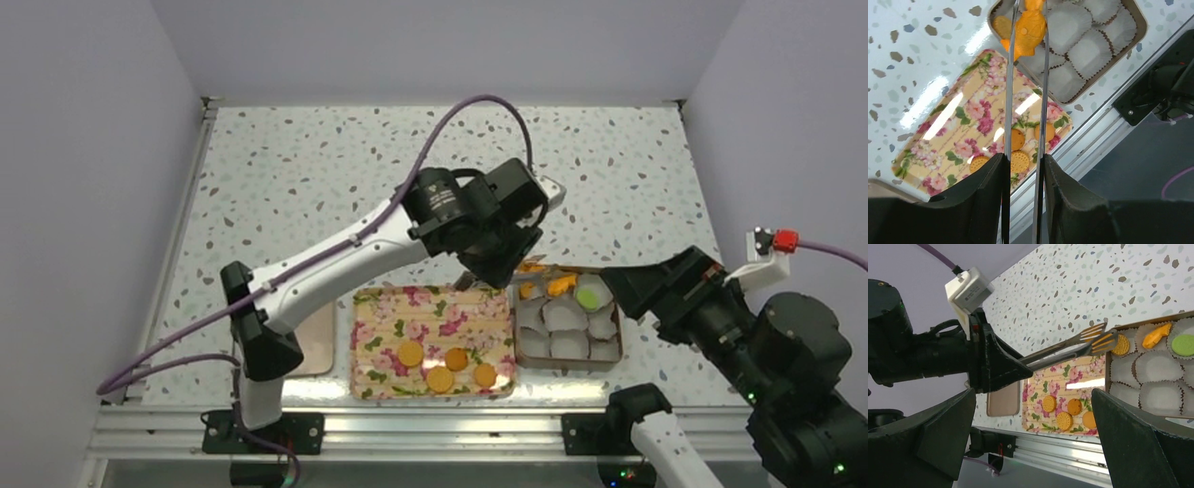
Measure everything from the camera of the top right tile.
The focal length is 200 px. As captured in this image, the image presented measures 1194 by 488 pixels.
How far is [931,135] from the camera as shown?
361 mm

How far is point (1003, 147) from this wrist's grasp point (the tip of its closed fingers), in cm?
24.5

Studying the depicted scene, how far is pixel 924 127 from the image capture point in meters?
0.350

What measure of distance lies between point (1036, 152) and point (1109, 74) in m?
0.207

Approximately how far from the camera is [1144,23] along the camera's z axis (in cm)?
30.3

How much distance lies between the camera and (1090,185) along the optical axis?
44.3cm

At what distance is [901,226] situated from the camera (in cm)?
3.2

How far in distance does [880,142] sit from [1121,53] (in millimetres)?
449

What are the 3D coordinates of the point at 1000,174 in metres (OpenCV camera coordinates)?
(-0.018, 0.027, 0.107)

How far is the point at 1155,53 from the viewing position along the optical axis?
1.233 ft

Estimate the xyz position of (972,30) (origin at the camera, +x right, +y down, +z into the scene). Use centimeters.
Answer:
(-10.1, -15.2, 32.1)

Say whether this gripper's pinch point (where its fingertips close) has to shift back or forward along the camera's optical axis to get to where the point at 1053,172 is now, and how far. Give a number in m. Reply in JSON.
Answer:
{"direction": "back", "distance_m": 0.047}

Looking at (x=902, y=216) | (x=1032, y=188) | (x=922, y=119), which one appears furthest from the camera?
(x=1032, y=188)

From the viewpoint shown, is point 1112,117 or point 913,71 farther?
point 1112,117

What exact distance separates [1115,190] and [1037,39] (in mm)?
396

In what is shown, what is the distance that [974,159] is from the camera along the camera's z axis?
379 millimetres

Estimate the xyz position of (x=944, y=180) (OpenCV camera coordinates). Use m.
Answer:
(-0.179, 0.113, 0.392)

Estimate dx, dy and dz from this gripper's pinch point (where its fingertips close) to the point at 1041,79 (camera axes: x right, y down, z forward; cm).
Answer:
(2.0, -10.2, 20.0)

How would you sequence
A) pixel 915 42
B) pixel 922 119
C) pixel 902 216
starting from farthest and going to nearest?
1. pixel 922 119
2. pixel 915 42
3. pixel 902 216

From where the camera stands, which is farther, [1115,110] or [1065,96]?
[1115,110]

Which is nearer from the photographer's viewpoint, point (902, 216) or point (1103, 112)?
point (902, 216)

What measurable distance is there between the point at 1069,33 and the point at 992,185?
1.017 feet

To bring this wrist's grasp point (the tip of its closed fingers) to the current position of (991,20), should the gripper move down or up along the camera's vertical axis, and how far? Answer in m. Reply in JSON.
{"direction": "up", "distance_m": 0.170}

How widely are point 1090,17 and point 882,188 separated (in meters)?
0.487

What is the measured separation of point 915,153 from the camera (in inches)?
14.48

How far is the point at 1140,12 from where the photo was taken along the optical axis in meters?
0.299

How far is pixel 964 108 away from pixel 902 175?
17.7 cm
